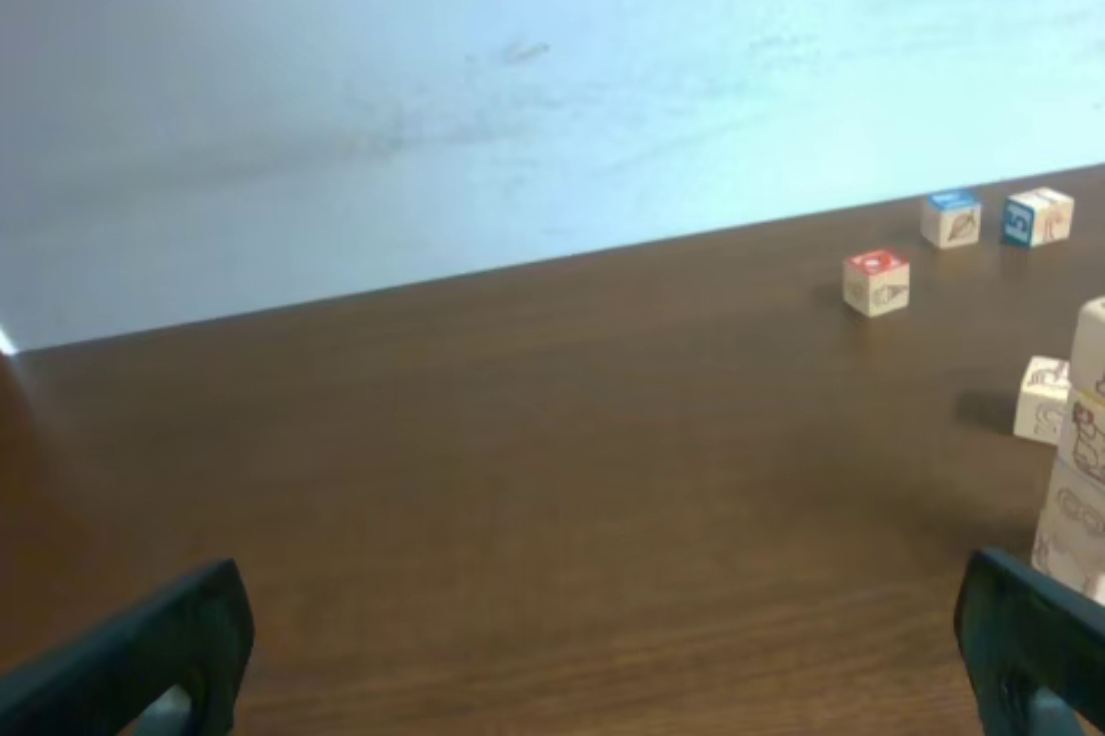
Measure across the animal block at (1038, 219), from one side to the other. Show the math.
Actual size ≈ 3.9 cm
Opposite edges: (1038, 190), (1038, 245)
Size in pixels = 245 - 190 = 55 px
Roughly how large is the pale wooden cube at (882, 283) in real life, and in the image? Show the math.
Actual size ≈ 3.9 cm
Opposite edges: (843, 283), (908, 283)
Size in pixels = 908 - 843 = 65 px
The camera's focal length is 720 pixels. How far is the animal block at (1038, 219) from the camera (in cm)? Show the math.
Distance = focal length * actual size / size in pixels = 720 * 3.9 / 55 = 51.1 cm
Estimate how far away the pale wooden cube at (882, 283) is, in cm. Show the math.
Distance = focal length * actual size / size in pixels = 720 * 3.9 / 65 = 43.2 cm
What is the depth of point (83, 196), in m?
0.579
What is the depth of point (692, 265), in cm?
57.0
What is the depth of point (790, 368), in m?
0.431
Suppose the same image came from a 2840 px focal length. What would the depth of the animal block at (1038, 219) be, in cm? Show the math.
Distance = focal length * actual size / size in pixels = 2840 * 3.9 / 55 = 201.4 cm
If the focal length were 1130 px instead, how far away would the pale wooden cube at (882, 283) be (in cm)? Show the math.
Distance = focal length * actual size / size in pixels = 1130 * 3.9 / 65 = 67.8 cm
